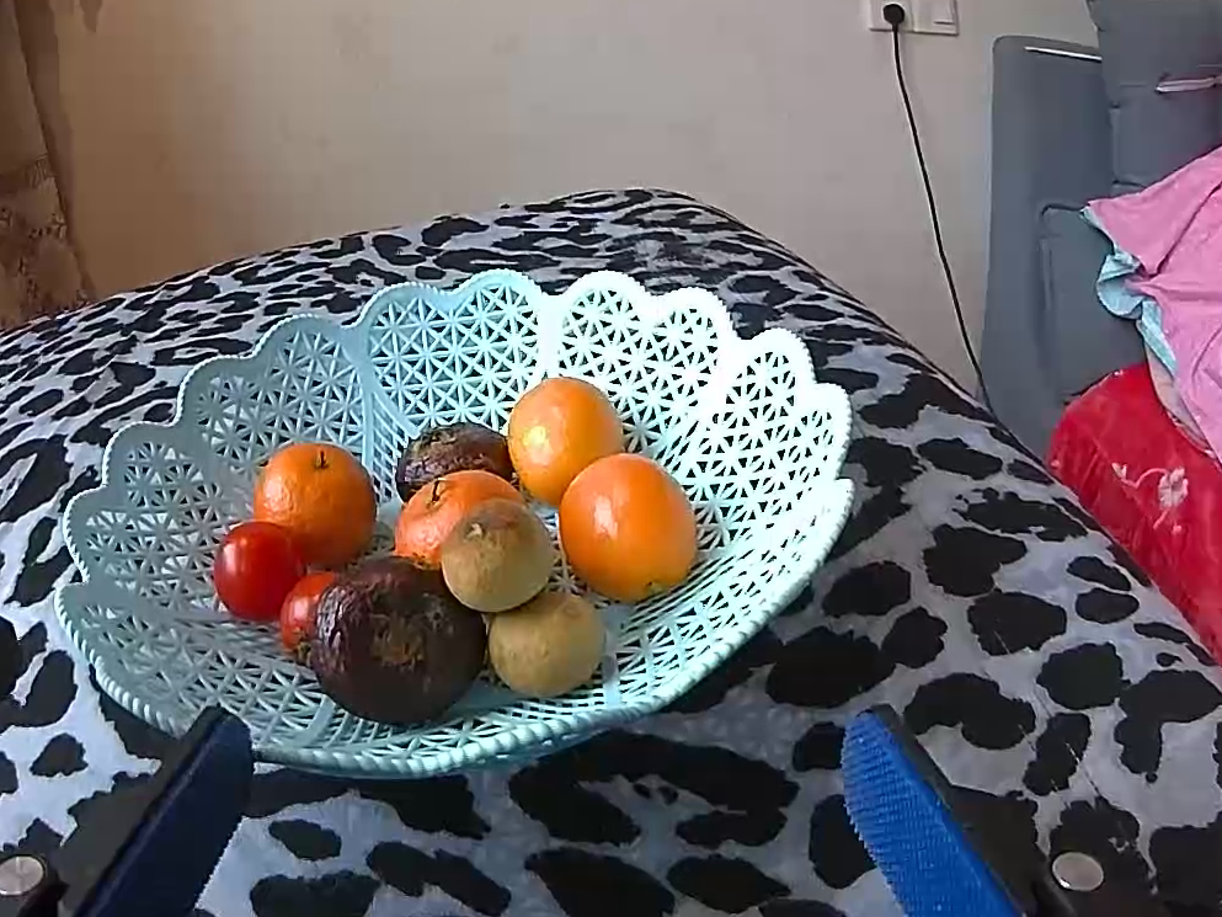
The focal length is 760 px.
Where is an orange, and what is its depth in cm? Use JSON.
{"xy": [626, 529], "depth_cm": 19.6}
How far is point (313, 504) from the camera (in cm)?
22.0
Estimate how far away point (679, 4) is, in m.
1.00
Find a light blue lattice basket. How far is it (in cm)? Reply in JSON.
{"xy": [730, 414], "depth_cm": 23.4}
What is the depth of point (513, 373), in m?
0.28
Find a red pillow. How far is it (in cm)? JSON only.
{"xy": [1161, 496], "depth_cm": 78.2}
